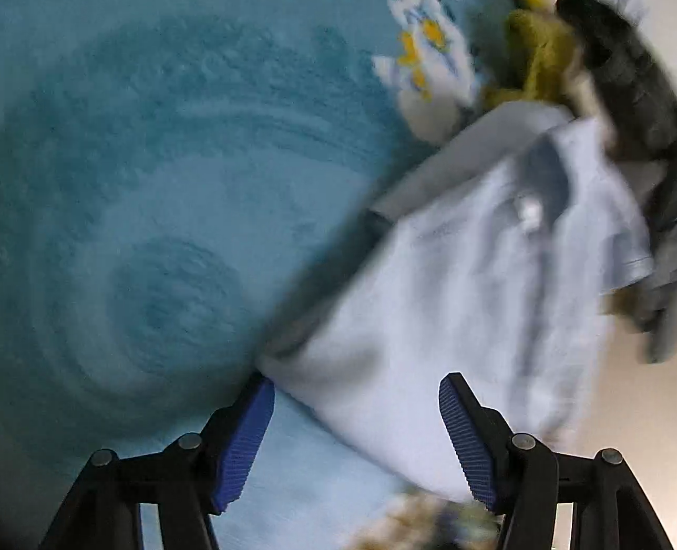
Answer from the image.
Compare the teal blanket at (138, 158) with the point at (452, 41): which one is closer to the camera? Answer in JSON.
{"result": "teal blanket at (138, 158)"}
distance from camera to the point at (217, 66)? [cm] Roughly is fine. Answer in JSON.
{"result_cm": 8}
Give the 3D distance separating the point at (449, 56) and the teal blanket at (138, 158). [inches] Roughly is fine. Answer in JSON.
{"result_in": 7}
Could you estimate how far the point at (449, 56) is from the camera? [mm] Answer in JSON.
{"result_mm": 154}
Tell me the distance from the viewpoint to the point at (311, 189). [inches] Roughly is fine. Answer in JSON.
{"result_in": 5}
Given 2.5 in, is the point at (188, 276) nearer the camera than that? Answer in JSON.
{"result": false}
